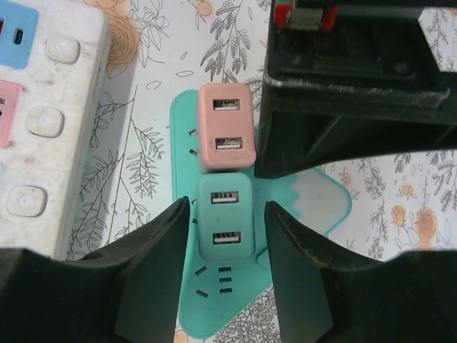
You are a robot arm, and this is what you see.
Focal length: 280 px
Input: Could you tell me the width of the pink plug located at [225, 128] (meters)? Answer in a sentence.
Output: I'd put it at 0.026 m.
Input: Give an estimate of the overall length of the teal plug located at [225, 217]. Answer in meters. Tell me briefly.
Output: 0.040 m, roughly.
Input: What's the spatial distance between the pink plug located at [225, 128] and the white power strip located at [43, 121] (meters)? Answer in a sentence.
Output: That's roughly 0.098 m.
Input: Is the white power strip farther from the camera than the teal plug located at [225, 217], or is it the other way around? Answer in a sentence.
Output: The white power strip is further away.
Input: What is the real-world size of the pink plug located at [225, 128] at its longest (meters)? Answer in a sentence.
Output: It's 0.040 m long.
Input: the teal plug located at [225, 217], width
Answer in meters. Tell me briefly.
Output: Around 0.026 m, I'd say.
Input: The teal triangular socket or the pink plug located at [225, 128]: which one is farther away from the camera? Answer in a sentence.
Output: The teal triangular socket is the more distant one.
